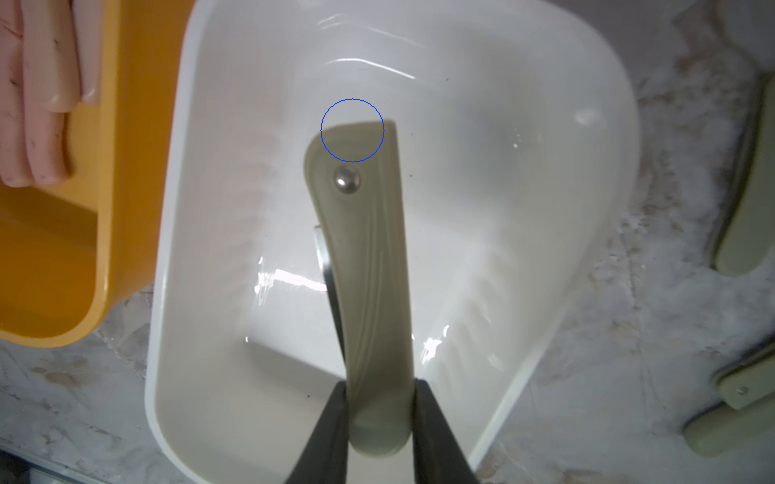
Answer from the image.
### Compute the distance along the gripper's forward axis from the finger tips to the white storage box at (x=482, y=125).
9.8 cm

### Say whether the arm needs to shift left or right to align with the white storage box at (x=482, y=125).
Right

